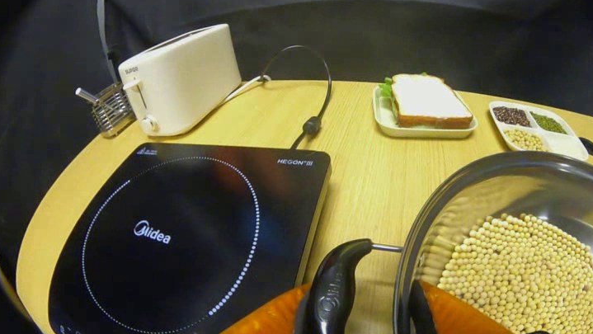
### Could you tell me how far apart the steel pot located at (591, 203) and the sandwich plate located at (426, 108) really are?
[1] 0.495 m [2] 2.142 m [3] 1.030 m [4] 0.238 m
4

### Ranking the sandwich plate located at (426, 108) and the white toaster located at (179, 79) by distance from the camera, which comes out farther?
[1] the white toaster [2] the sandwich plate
1

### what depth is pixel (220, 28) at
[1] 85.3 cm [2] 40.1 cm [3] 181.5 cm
2

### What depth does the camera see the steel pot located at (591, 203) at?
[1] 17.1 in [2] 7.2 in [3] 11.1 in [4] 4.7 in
4

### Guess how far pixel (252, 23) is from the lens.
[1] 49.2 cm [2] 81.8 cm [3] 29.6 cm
1

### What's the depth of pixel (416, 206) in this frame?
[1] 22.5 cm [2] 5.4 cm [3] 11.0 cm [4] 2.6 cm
1

